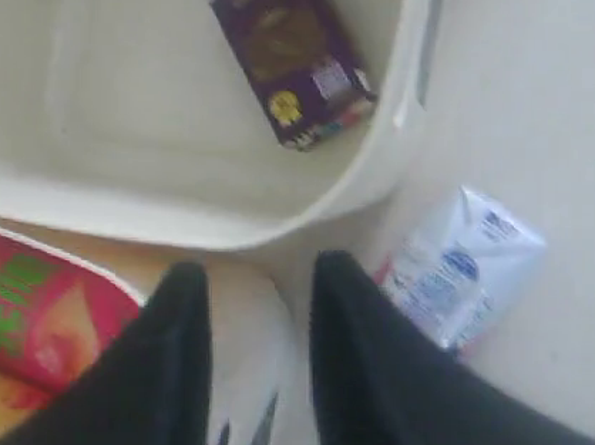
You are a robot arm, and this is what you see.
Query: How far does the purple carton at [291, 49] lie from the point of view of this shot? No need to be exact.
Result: Looks like 320 millimeters.
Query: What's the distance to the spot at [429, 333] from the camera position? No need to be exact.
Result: I'd say 292 millimeters.
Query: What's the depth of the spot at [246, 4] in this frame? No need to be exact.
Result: Somewhere near 328 millimeters.
